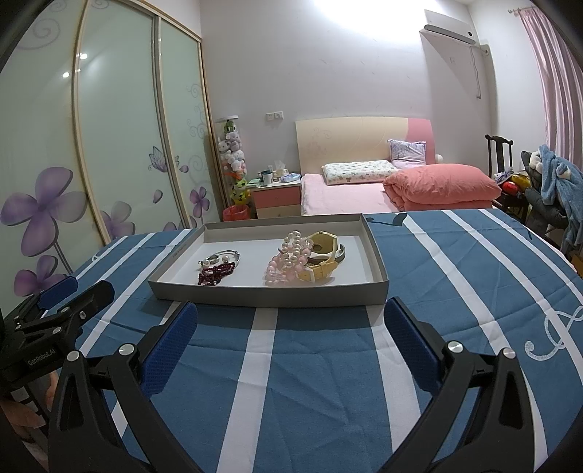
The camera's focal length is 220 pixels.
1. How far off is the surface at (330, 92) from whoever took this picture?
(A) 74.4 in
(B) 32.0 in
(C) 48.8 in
A
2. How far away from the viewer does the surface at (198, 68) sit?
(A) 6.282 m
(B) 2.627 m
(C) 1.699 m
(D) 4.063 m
C
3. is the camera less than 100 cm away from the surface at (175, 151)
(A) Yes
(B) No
B
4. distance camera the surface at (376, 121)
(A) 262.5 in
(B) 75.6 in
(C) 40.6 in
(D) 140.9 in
B
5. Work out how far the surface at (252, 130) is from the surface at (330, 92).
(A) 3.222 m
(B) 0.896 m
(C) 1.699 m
B
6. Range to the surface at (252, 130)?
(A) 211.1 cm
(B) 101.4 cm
A
